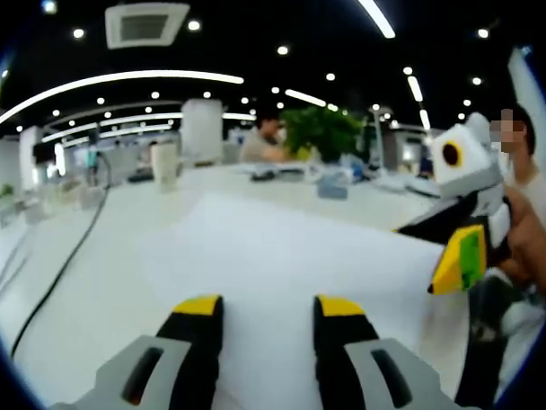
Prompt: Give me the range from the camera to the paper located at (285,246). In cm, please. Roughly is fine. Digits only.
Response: 21

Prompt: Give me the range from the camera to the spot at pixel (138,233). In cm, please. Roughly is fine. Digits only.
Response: 23

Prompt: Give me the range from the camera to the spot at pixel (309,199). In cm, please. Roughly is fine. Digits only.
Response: 40

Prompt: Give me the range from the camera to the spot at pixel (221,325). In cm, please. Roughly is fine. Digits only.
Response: 9

